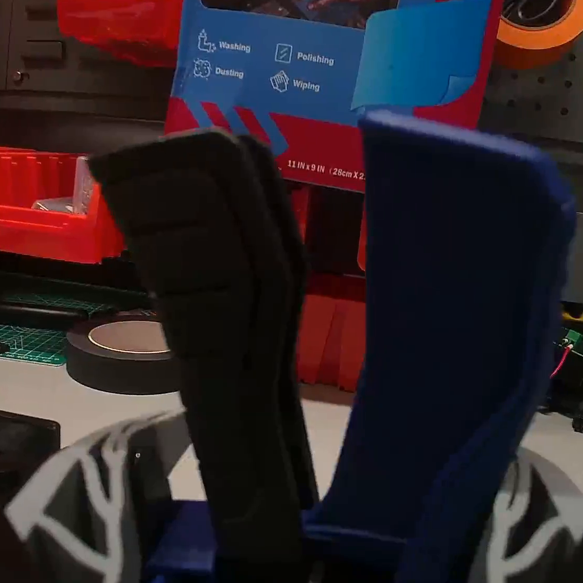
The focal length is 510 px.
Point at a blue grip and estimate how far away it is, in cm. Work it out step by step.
Pixel: (471, 385)
Endpoints: (367, 354), (548, 378)
Size in the image = sqrt((548 - 367)^2 + (378 - 354)^2) = 183 px
True size: about 3.0 cm
Distance = focal length * true size / size in the image = 510 * 3.0 / 183 = 8.4 cm
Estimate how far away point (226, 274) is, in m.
0.08
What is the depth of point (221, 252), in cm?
7.7
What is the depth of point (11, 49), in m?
0.51
